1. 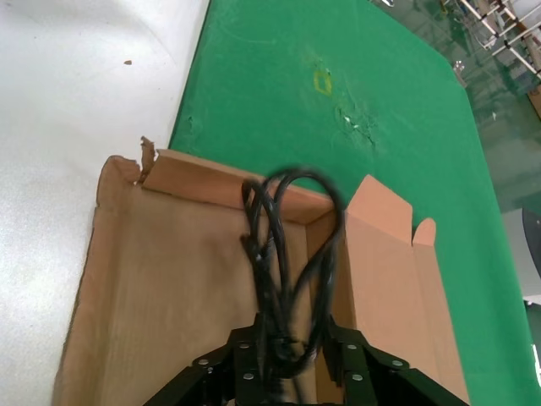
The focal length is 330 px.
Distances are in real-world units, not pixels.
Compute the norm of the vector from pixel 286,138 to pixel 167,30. roughly 17.5 cm
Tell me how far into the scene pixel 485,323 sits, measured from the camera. roughly 46.8 cm
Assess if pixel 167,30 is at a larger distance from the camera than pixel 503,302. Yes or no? no
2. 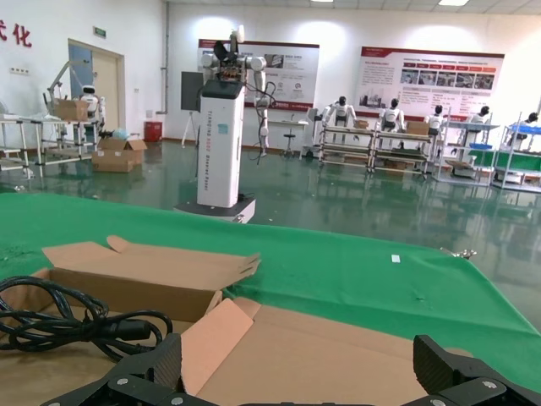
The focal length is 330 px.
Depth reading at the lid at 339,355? roughly 38.5 cm
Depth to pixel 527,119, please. roughly 560.4 cm
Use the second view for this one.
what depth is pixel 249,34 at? roughly 658.5 cm
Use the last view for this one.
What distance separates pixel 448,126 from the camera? roughly 598.9 cm
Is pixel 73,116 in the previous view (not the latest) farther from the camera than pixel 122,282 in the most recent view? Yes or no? no
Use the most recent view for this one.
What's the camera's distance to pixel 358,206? roughly 394.2 cm
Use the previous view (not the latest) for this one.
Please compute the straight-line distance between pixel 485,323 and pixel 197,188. roughly 45.3 cm
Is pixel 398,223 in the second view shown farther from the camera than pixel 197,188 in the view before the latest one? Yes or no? yes
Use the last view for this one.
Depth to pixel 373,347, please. roughly 40.5 cm
